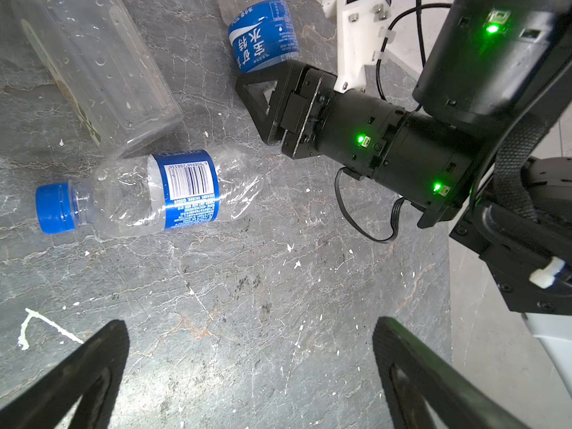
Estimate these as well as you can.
Lining up the fingers on the blue-capped bottle at pixel (145, 192) means moving them 7.1 centimeters to the left and 1.0 centimeters up.
In the wrist camera view, aligning the jaws with the blue label at pixel (262, 35) takes a move of 1.3 centimeters to the right and 10.3 centimeters up.
The remaining forward travel before the fingers are even with the blue-capped bottle at pixel (145, 192) is 9.4 centimeters.
The along-axis distance from the fingertips to the blue label at pixel (262, 35) works out to 20.7 centimeters.
